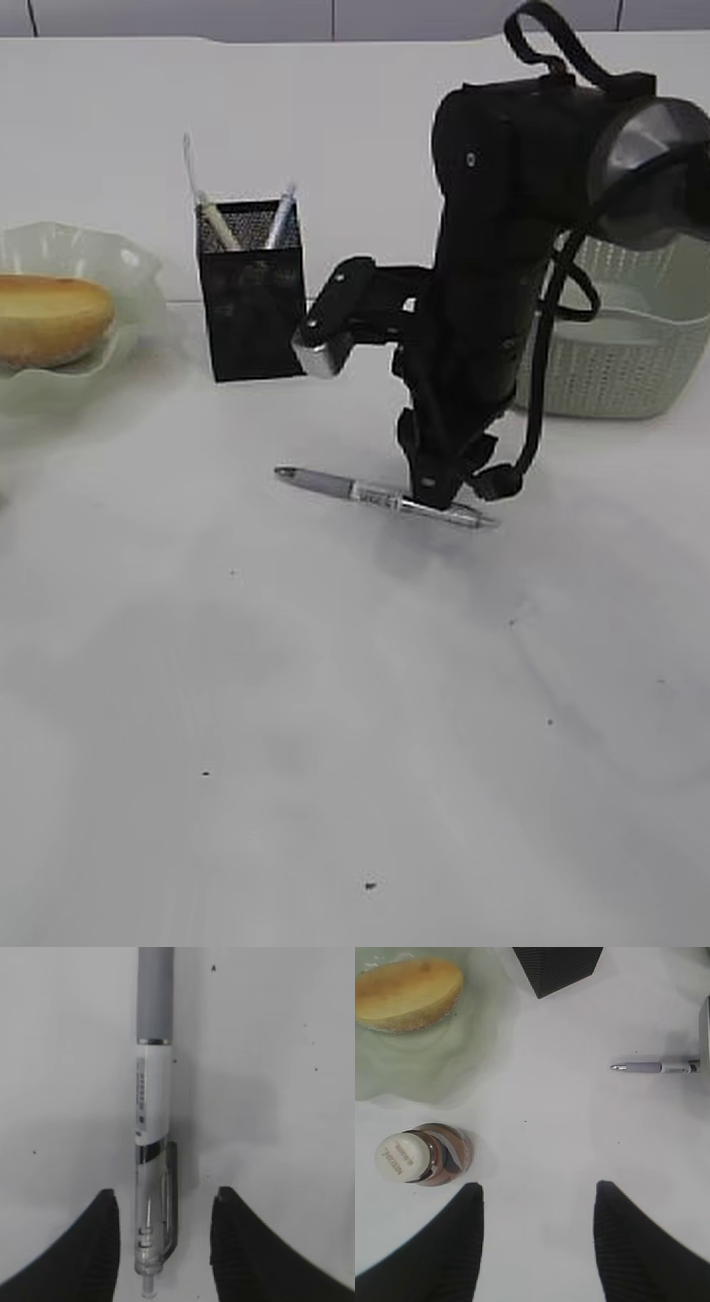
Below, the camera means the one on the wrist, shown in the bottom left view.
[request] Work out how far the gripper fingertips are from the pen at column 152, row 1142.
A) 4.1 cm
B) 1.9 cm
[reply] B
